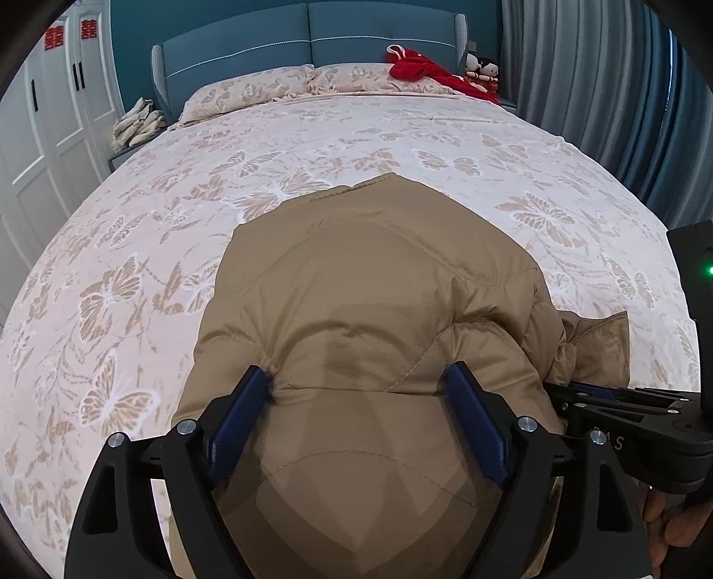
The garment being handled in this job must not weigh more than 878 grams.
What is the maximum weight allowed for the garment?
The garment may weigh at most 878 grams.

How far away does the point at (183, 233) sit from the point where this was shot? I need it in cm.
31.5 centimeters.

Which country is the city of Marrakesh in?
Morocco

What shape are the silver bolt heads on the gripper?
Round

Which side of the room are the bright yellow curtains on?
The curtains are blue-gray, on the right

Estimate the distance between the camera and the point at (306, 311). I need it in cm.
11.3 centimeters.

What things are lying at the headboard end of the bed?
Pillows and a red cloth item

Which is farther out, the bed at (134, 250) or the tan quilted jacket at (370, 303)?
The bed.

Work out how far the point at (306, 311) is from the bed at (134, 250). I need it in cm.
37.1 centimeters.

